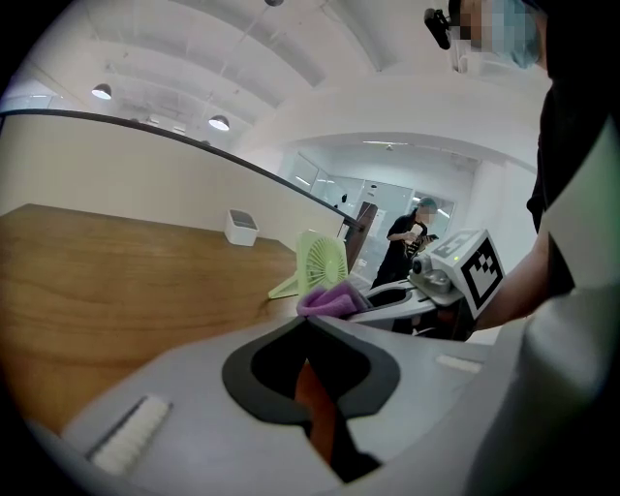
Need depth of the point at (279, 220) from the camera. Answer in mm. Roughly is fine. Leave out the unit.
667
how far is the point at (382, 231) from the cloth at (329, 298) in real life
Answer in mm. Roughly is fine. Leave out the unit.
3519
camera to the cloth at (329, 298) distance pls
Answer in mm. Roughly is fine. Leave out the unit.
161
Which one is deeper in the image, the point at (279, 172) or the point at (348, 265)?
point at (279, 172)
